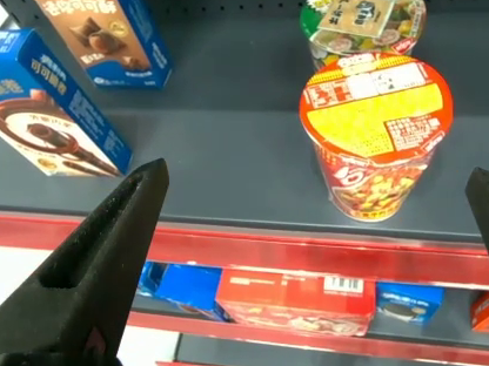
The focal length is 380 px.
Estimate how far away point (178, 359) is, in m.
1.125
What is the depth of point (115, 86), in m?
0.436
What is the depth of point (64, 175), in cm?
38.1
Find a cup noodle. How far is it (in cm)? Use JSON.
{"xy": [376, 107], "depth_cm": 23.8}
